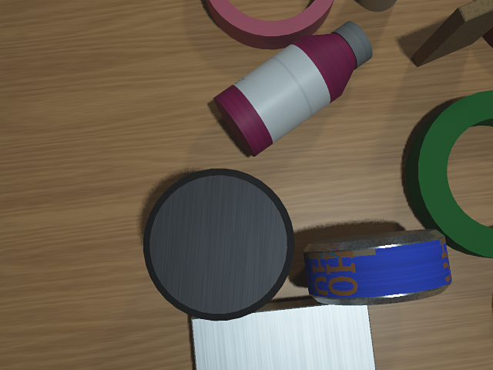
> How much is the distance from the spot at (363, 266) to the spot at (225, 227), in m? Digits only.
0.081
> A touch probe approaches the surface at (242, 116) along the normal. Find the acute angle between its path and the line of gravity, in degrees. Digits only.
5
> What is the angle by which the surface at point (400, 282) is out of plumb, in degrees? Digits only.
90
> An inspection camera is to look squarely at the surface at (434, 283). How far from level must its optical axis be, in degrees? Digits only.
60
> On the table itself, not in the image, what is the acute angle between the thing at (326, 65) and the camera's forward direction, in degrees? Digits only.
54
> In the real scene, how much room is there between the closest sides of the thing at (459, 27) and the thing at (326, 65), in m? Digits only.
0.038
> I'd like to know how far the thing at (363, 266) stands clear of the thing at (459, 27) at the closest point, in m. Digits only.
0.120
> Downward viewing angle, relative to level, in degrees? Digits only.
84
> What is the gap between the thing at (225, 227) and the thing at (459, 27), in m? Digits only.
0.152
